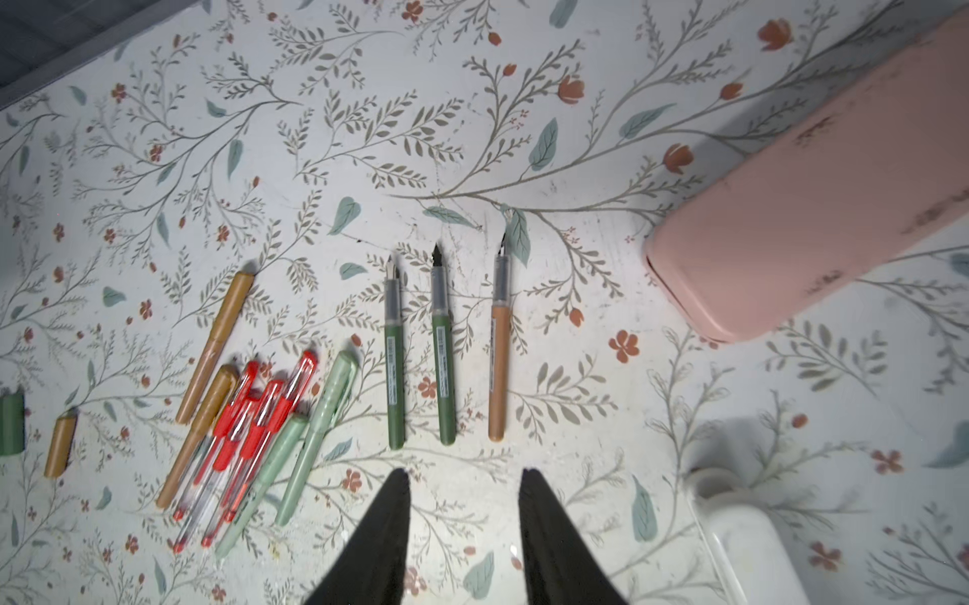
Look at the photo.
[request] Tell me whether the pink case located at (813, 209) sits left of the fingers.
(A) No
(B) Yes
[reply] A
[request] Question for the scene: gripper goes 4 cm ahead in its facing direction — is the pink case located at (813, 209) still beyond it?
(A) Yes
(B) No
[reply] A
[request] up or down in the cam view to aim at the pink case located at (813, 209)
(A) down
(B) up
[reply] B
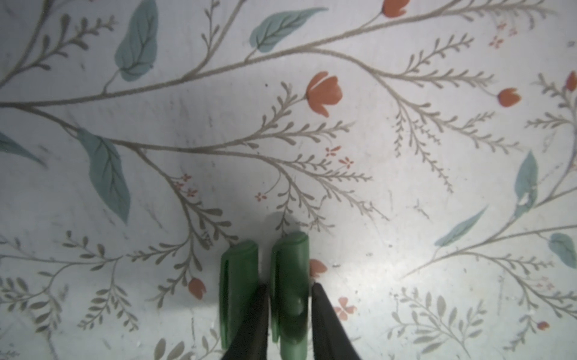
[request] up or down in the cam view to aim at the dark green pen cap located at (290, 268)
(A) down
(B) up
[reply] B
